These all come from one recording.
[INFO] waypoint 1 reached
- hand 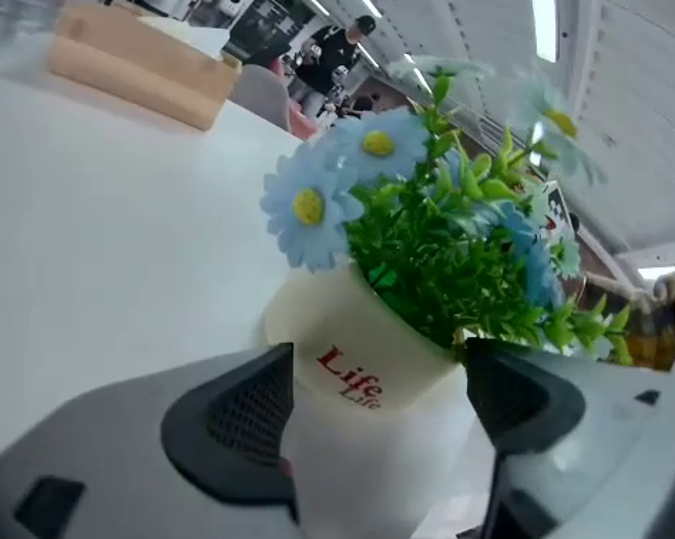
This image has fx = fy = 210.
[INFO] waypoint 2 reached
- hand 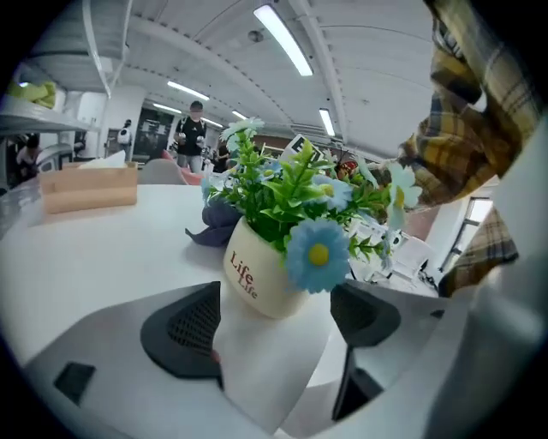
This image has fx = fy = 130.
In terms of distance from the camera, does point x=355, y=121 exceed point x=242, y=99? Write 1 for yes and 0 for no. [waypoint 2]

0

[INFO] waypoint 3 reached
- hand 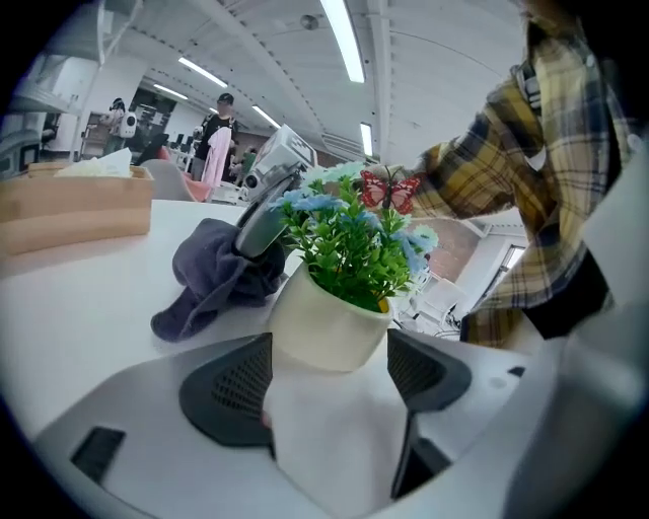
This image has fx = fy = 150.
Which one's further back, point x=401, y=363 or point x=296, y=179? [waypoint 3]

Out of point x=401, y=363 and point x=296, y=179, the one further from the camera is point x=296, y=179.

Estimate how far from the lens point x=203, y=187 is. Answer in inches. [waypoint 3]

The depth of point x=203, y=187 is 50.8 inches.

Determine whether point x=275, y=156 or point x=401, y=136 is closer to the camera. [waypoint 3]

Between point x=275, y=156 and point x=401, y=136, the lens is nearest to point x=275, y=156.

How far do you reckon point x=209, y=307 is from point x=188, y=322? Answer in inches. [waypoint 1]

distance from point x=209, y=307 to point x=188, y=322 is roughly 0.6 inches

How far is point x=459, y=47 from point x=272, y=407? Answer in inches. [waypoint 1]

The direct distance between point x=459, y=47 and point x=272, y=407 works out to 166.1 inches.

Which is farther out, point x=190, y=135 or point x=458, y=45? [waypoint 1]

Comparing how far point x=190, y=135 and point x=458, y=45 are from the camera, the farther is point x=458, y=45.

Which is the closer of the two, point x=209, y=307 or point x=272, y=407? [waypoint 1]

Between point x=209, y=307 and point x=272, y=407, the one more in the foreground is point x=272, y=407.

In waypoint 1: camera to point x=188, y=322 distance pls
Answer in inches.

Point x=188, y=322 is at a depth of 4.2 inches.

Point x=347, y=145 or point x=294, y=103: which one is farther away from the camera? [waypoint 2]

Depth comparison of point x=347, y=145 and point x=294, y=103: the farther is point x=347, y=145.

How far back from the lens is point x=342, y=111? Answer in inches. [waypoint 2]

The camera is separated from point x=342, y=111 by 89.9 inches.

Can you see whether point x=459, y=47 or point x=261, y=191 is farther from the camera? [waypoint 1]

Checking point x=459, y=47 against point x=261, y=191, the farther from the camera turns out to be point x=459, y=47.

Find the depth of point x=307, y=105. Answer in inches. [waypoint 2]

The picture puts point x=307, y=105 at a depth of 108.2 inches.

